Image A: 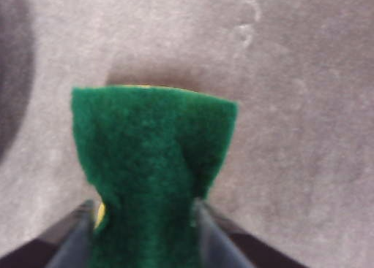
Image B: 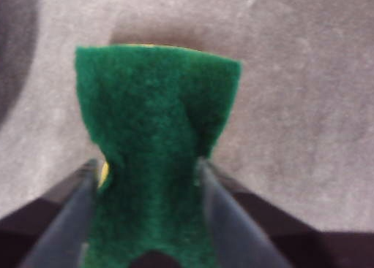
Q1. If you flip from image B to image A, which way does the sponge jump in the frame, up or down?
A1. down

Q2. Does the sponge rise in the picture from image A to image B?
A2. yes

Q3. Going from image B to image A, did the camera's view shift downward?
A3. no

